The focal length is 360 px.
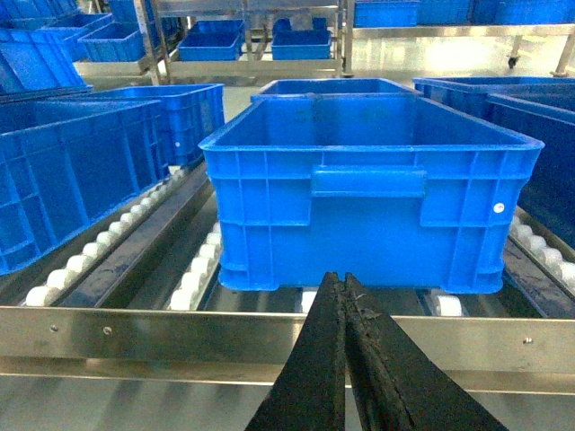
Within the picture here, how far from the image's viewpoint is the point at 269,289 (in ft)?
1.32

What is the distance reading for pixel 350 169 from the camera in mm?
324

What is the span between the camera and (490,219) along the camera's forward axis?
352 mm

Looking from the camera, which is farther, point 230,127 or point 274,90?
point 274,90

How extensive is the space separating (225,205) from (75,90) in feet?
3.29

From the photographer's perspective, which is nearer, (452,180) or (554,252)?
(452,180)

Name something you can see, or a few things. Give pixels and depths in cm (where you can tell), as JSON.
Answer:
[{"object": "blue crate", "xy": [368, 189], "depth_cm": 32.7}, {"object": "rail", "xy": [181, 337]}]

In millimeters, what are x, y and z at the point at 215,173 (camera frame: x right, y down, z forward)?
(-76, -48, 346)

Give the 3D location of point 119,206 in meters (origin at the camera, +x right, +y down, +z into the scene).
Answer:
(-0.306, -0.031, 0.628)

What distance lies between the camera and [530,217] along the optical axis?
596 mm

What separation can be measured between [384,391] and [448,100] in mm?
902

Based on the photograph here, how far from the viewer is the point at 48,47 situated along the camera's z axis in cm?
105.2

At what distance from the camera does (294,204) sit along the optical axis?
354 mm

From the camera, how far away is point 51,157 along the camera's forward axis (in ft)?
1.58

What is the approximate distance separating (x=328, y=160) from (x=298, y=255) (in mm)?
111

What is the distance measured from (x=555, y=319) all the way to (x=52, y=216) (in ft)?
1.98

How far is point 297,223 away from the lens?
36.0 cm
